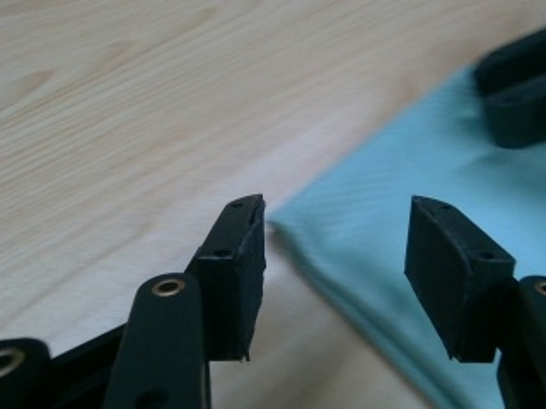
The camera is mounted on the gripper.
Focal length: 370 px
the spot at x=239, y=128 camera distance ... 6.1 in.
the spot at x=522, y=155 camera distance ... 5.7 in.
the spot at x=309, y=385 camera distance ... 4.1 in.
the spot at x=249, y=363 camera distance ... 4.3 in.
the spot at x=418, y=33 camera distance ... 7.5 in.
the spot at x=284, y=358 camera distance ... 4.3 in.
